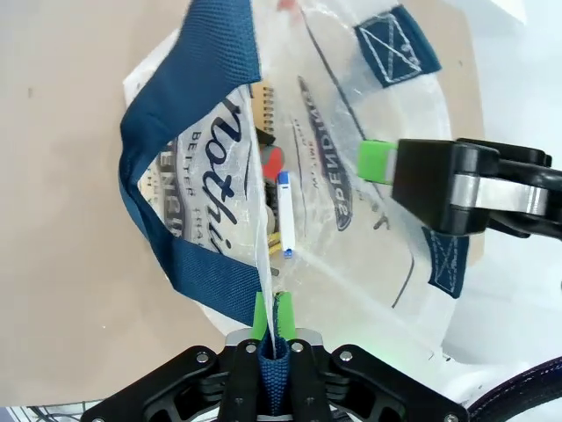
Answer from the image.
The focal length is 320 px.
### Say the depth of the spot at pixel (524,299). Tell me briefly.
Its depth is about 88.7 centimetres.

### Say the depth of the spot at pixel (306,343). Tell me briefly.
Its depth is about 10.6 centimetres.

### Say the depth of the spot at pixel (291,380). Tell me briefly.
Its depth is about 8.7 centimetres.

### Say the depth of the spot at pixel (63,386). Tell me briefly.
Its depth is about 30.8 centimetres.

